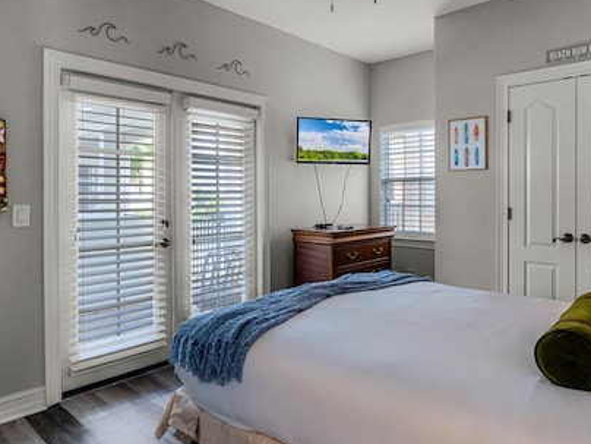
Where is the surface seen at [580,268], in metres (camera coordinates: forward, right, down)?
(2.96, 2.08, 0.34)

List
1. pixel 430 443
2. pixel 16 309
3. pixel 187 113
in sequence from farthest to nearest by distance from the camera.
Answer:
pixel 187 113, pixel 16 309, pixel 430 443

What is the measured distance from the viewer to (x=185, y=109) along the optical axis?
3.48m

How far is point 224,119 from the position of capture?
3817mm

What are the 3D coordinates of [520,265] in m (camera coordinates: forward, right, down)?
(3.27, 1.79, 0.35)

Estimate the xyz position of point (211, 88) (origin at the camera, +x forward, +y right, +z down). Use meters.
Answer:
(3.64, -0.67, -1.10)

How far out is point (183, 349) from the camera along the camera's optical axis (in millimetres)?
1908

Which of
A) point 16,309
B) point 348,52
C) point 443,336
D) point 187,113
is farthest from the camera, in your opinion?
point 348,52

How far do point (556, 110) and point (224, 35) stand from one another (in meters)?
2.76

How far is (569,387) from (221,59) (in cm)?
346

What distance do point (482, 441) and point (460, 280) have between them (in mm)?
2795

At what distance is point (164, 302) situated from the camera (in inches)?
136

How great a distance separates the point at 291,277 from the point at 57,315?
2.05 m

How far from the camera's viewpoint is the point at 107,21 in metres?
3.09

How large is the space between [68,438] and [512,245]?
317cm

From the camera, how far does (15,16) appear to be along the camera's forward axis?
272 centimetres

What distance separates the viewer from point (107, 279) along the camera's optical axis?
10.4 feet

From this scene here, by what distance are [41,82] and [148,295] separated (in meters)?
1.56

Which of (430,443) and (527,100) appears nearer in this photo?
(430,443)

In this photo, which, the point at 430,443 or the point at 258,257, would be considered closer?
the point at 430,443

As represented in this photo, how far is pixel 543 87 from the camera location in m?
3.06

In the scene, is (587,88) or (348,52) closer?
(587,88)

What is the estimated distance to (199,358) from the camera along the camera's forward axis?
5.94 ft
